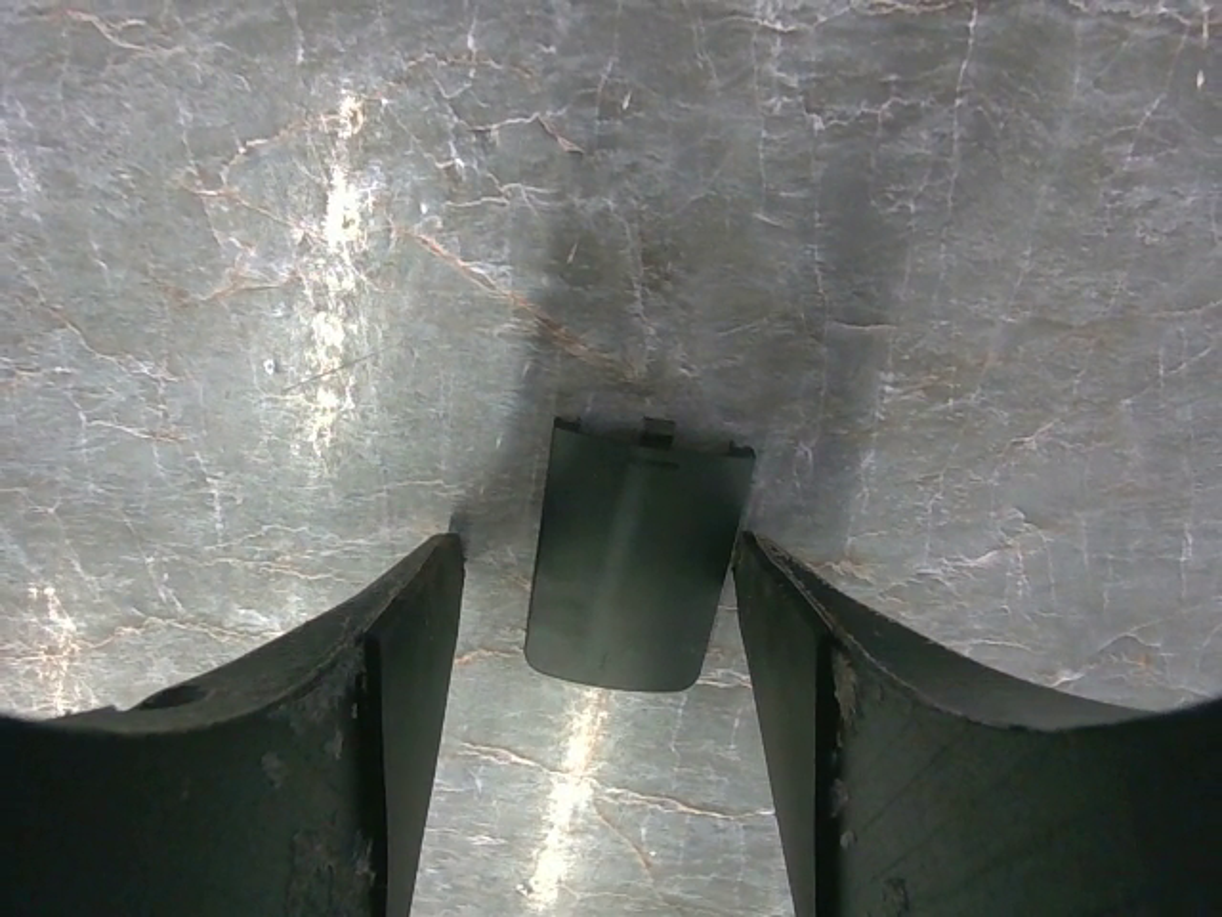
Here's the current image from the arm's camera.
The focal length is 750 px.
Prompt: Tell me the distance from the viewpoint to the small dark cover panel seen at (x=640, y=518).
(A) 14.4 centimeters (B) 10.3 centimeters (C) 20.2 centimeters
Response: A

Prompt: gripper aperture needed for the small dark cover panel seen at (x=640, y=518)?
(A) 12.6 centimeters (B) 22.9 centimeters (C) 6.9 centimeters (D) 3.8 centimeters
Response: D

